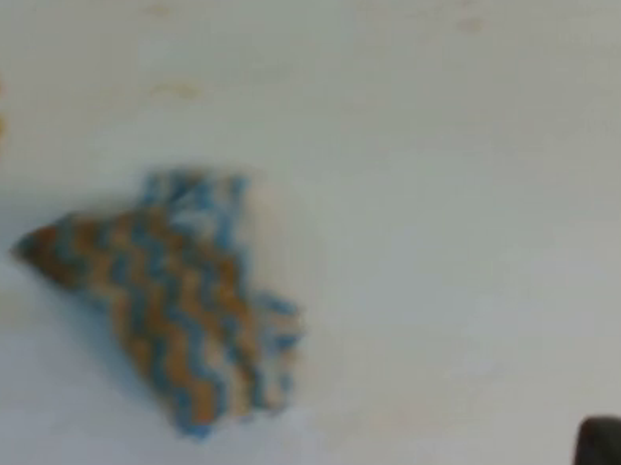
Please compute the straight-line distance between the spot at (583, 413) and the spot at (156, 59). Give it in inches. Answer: 9.2
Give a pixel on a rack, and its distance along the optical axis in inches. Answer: No rack visible.
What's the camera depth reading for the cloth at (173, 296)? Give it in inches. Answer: 14.5
